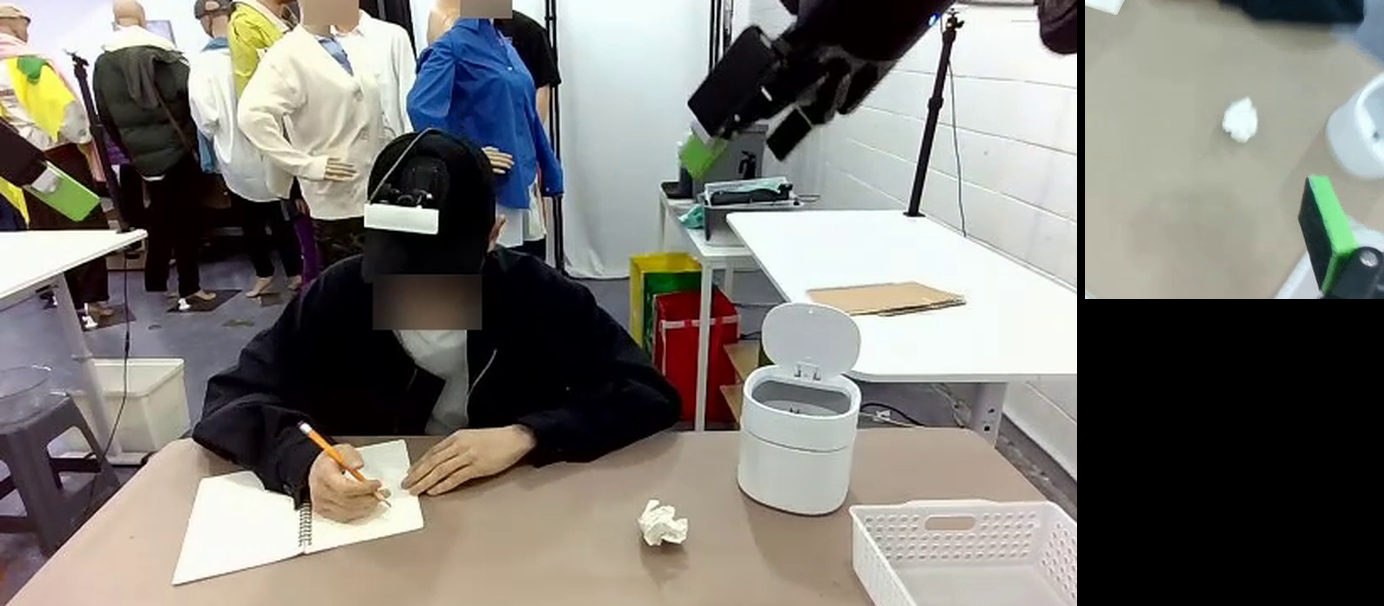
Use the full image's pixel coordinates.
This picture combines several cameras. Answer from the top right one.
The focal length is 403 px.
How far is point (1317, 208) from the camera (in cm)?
11.8
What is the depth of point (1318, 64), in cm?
67.1
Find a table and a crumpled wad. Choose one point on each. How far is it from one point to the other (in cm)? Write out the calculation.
Table: at (1092, 95), depth: about 62.8 cm
Crumpled wad: at (1241, 119), depth: about 60.1 cm
Difference across the image: about 23.9 cm
Depth difference = 62.8 - 60.1 = 2.7 cm
Total distance = sqrt(difference across the image^2 + depth difference^2) = sqrt(23.9^2 + 2.7^2) = 24.1 cm
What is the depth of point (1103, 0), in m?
0.680
